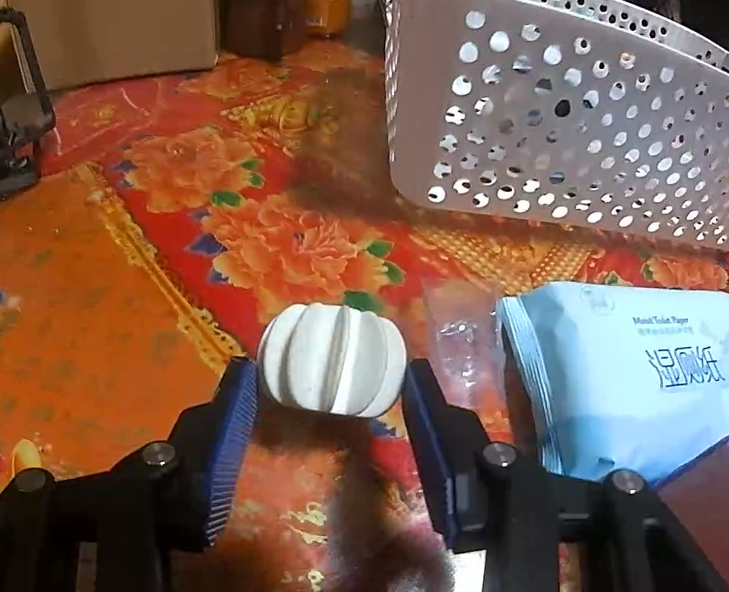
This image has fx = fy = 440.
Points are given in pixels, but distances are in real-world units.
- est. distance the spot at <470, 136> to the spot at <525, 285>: 8cm
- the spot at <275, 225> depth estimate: 22cm
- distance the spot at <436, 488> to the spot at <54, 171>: 30cm
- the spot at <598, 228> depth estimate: 23cm
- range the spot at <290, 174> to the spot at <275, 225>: 5cm
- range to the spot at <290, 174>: 25cm
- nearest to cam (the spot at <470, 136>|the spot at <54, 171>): the spot at <470, 136>
